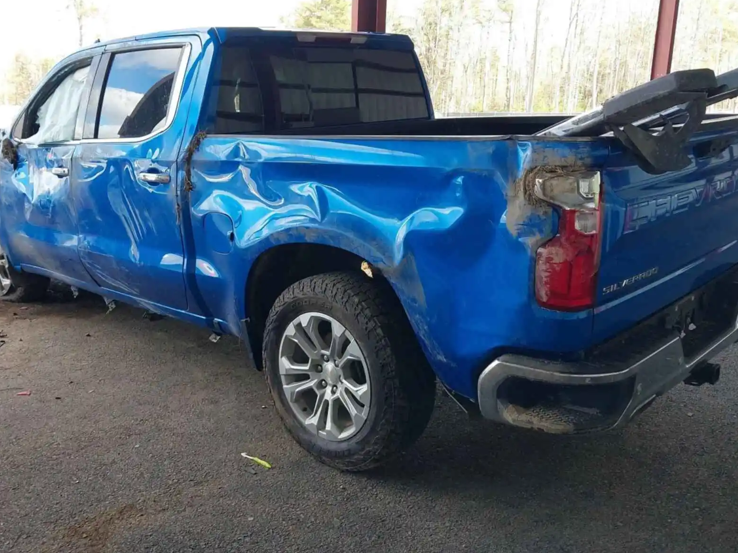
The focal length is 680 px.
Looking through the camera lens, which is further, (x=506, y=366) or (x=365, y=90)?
(x=365, y=90)

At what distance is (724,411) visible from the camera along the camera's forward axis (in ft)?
11.8

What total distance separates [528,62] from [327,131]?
28.6 m

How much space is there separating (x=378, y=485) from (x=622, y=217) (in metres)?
1.46

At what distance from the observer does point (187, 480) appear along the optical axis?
2858 mm

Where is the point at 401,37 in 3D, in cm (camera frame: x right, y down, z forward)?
(20, -154, 441)

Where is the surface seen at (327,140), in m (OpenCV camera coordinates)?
(-0.17, -0.54, 2.70)

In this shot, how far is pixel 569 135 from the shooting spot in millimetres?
2214

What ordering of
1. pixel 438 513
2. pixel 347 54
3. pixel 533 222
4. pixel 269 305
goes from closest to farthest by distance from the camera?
pixel 533 222 < pixel 438 513 < pixel 269 305 < pixel 347 54

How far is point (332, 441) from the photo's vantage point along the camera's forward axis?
2930mm

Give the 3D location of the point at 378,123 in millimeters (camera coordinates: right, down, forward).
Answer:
(55, -936, 4189)

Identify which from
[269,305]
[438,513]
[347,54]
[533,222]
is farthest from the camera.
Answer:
[347,54]

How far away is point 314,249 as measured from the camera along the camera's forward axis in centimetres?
303

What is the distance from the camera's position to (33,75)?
23.5 m

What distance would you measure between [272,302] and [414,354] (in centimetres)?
89

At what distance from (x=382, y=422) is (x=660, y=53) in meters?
13.0

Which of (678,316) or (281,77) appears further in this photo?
(281,77)

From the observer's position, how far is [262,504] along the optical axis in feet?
8.83

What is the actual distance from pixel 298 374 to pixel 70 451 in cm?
112

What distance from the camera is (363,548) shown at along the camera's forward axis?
8.00ft

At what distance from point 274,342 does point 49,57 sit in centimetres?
2360

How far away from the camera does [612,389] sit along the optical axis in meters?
2.28

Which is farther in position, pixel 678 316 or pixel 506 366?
pixel 678 316
